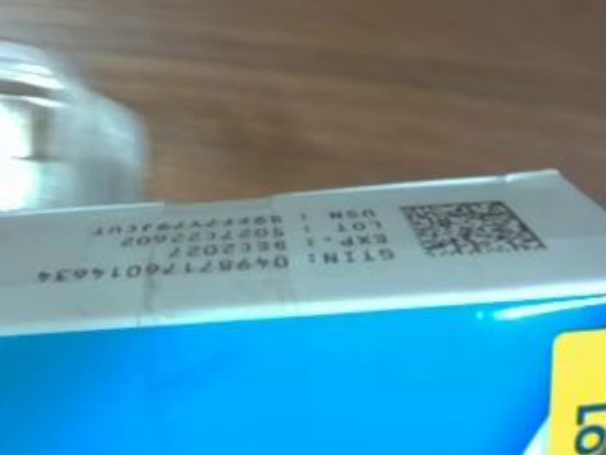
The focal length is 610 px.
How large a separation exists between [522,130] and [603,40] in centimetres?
5.0

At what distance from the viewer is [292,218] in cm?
6.5

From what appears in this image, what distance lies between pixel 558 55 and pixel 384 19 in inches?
3.07

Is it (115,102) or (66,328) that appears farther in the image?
(115,102)

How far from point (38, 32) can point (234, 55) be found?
0.330 feet

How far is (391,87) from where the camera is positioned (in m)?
0.287

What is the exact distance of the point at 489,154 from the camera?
28.7cm

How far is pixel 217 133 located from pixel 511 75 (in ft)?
0.449

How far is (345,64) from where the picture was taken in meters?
0.288

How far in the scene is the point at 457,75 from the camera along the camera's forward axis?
0.935ft

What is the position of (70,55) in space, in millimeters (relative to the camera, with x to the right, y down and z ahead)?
(-116, -86, 295)

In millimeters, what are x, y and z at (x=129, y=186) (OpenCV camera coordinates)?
(-87, -21, 300)

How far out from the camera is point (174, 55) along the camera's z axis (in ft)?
0.959

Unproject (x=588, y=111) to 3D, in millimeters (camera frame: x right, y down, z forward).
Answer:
(126, -51, 283)

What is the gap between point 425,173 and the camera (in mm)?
290

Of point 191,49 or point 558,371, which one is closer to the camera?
point 558,371

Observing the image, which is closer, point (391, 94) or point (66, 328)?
point (66, 328)

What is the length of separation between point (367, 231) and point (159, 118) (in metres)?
0.252

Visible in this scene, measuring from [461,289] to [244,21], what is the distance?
0.857 ft

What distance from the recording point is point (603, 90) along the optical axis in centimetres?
28.1

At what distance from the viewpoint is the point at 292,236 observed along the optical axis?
0.201 ft
